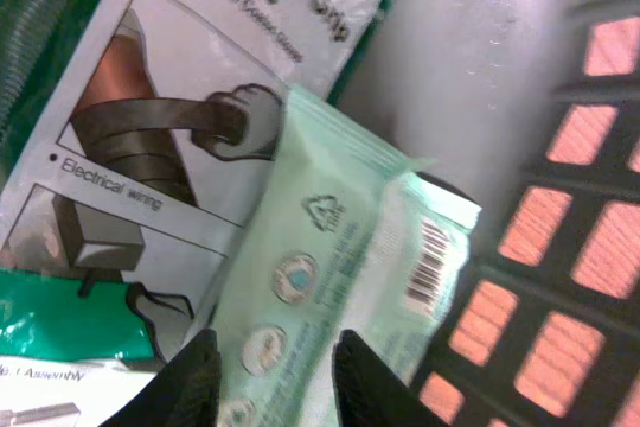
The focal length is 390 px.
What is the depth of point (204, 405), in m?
0.085
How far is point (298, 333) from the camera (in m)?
0.097
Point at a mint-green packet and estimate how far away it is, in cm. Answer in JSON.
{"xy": [353, 255], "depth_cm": 9.9}
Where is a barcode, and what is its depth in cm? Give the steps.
Pixel: (424, 286)
Edge pixels: (419, 309), (438, 228)
Apparent span = √((438 − 419)² + (309 − 228)²) = 83 px
Actual span ≈ 2.5 cm
Distance from the camera = focal length × actual span ÷ apparent span = 390 × 2.5 ÷ 83 = 11.7 cm
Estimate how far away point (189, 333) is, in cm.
10.3
